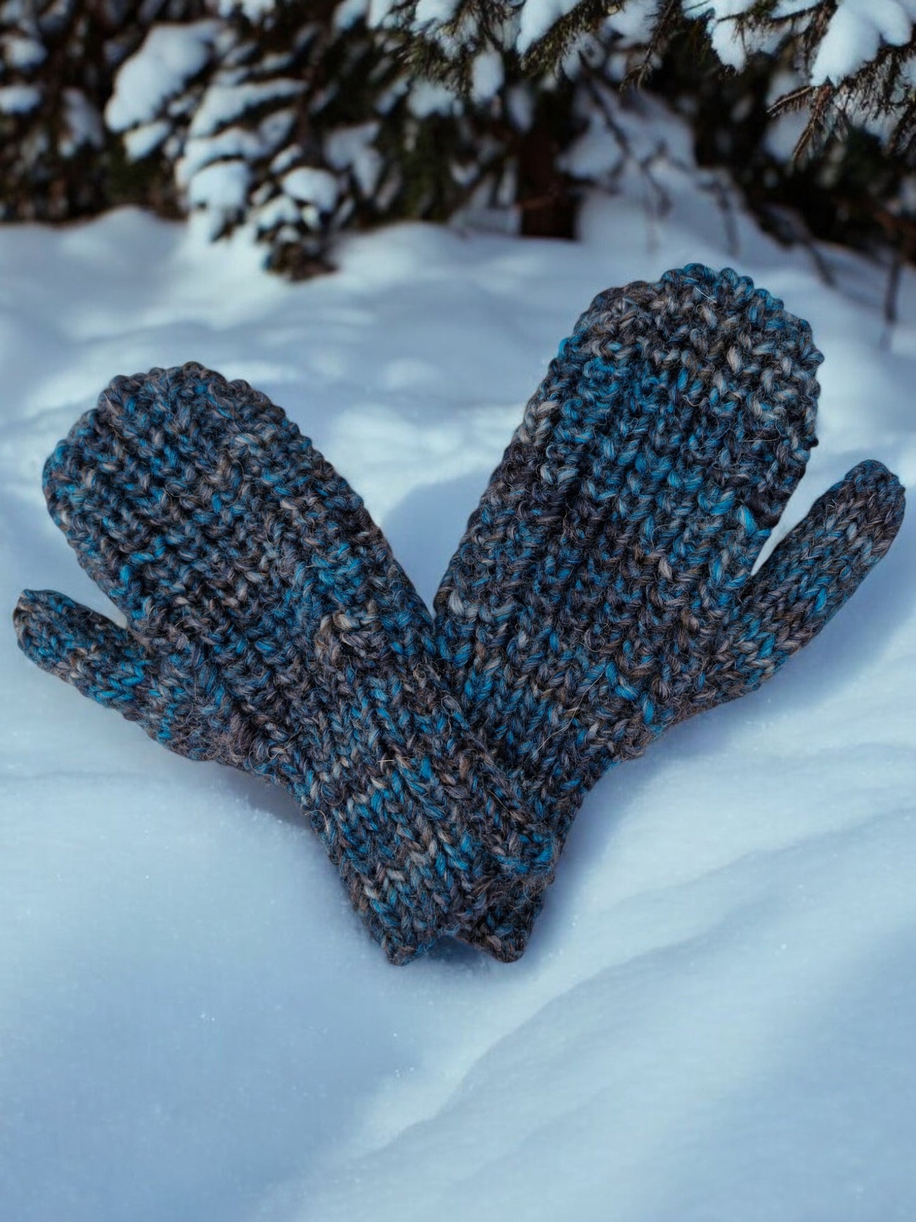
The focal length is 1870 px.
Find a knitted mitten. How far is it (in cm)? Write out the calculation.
Position in the image: (645, 539)
Opposite edges: (474, 940), (767, 295)
Span in the image = √((767 − 474)² + (940 − 295)²) = 708 px
Physical span ≈ 25.0 cm
Distance = focal length × physical span / span in the image = 1870 × 25.0 / 708 = 66.0 cm
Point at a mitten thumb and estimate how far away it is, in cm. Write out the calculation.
Position in the image: (806, 582)
Opposite edges: (682, 719), (892, 474)
Span in the image = √((892 − 682)² + (719 − 474)²) = 323 px
Physical span ≈ 11.4 cm
Distance = focal length × physical span / span in the image = 1870 × 11.4 / 323 = 66.0 cm
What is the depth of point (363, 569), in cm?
65.5
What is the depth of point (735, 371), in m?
0.650
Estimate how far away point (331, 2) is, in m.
0.950
